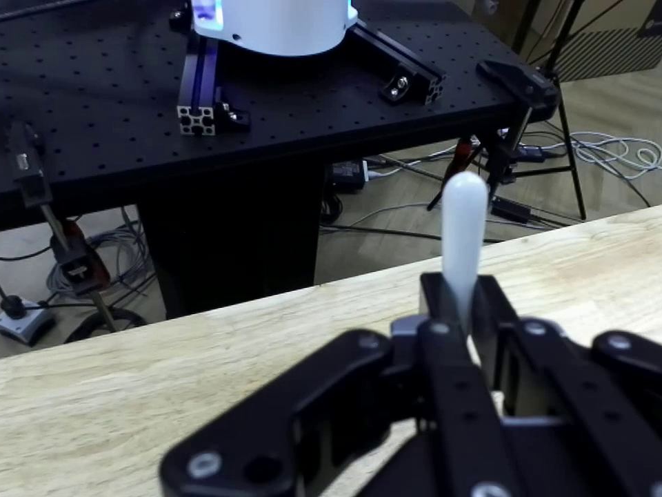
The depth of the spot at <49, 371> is 15 inches.
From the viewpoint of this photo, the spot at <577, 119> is 78 inches away.
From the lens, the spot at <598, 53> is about 84 inches away.
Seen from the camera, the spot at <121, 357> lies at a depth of 16 inches.
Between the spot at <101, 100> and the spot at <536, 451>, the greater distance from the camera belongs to the spot at <101, 100>.
